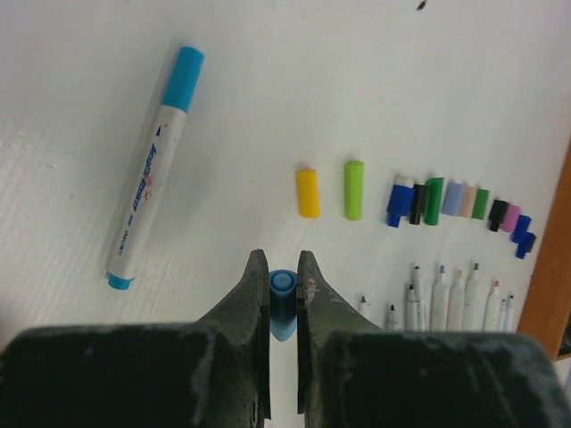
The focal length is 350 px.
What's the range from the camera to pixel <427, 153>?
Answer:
29.2 cm
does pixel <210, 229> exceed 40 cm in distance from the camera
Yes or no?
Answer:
no
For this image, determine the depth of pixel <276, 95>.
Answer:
20.4 cm
